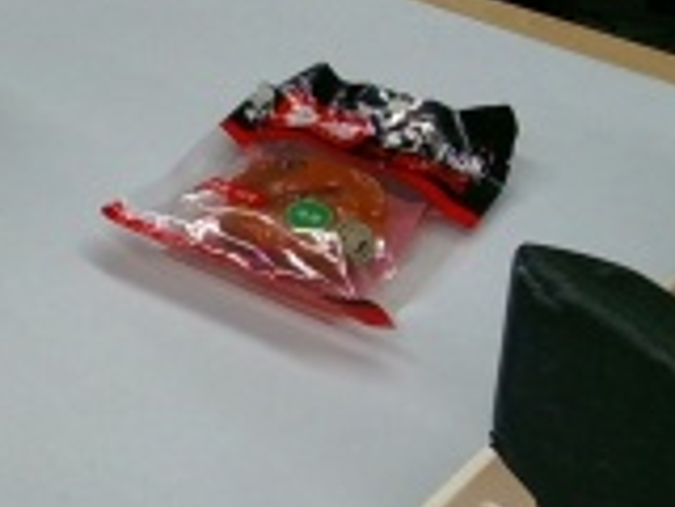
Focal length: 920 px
the point at <470, 82>/the point at <592, 466> closer to camera:
the point at <592, 466>
the point at <111, 331>/the point at <588, 348> closer to camera:
the point at <588, 348>
the point at <314, 395>/the point at <322, 44> closer to camera:
the point at <314, 395>
the point at <322, 44> → the point at <470, 82> length:
8 cm
camera-to-point at <288, 111> distance:
42 cm
